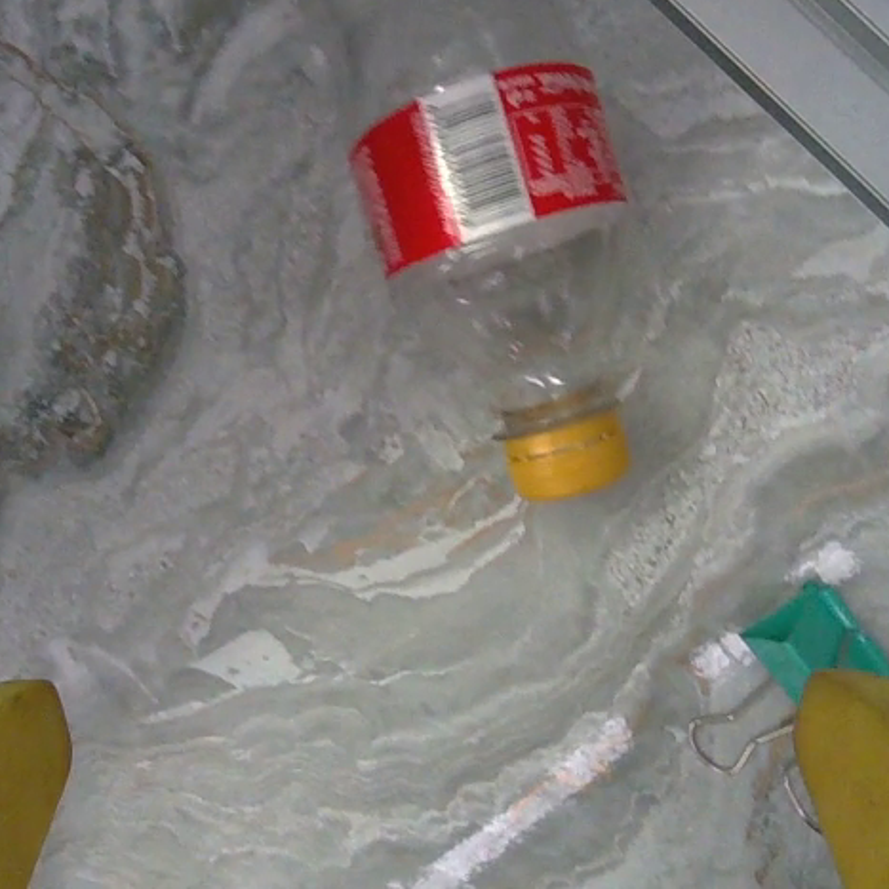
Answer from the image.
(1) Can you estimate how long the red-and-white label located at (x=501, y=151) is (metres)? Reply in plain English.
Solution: Roughly 0.06m at its longest.
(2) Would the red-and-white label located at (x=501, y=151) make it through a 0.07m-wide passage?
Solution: Yes
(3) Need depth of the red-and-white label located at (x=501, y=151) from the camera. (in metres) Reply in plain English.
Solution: About 0.16m from the camera.
